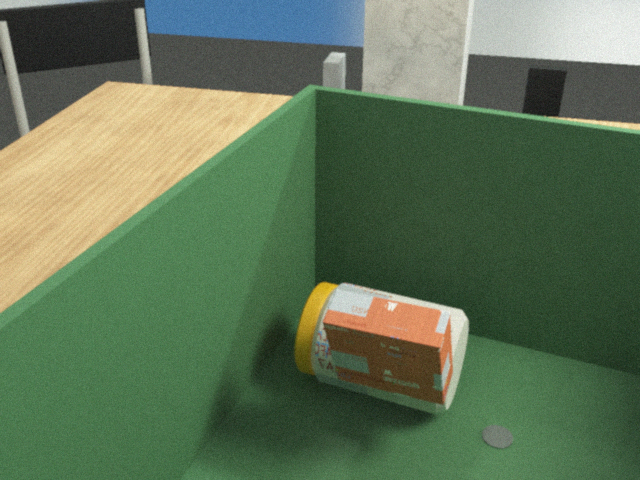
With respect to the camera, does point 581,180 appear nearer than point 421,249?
Yes

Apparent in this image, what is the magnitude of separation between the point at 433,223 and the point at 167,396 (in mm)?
280

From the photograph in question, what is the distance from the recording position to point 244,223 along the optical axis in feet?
1.754

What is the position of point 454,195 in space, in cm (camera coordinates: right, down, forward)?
(11.5, -3.8, 60.9)

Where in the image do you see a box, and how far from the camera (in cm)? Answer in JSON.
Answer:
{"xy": [390, 345], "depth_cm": 47.3}

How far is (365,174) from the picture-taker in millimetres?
633

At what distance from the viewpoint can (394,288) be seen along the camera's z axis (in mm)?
679

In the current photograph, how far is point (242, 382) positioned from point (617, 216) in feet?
1.084

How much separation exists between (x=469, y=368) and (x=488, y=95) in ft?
11.538

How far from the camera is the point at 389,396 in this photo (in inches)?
22.02

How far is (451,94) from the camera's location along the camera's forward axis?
5.179 ft

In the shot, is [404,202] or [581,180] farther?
[404,202]

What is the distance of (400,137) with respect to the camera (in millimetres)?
603

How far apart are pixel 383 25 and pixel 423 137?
1016 mm

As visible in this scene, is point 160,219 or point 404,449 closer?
point 160,219

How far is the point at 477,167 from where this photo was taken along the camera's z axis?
0.588 m

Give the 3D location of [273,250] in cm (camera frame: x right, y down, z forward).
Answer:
(-3.9, 0.9, 59.7)

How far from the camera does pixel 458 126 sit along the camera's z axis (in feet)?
1.897
